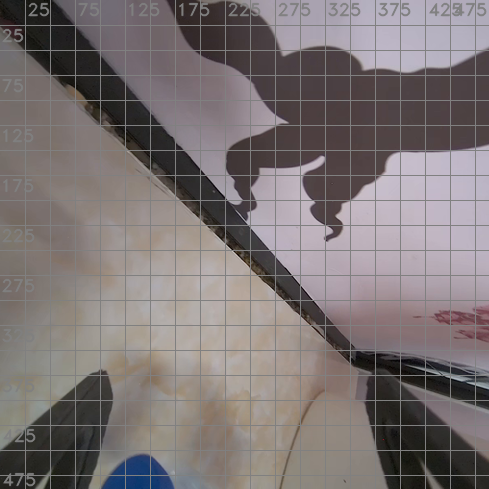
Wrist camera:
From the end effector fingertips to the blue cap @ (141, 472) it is 3.0 inches.
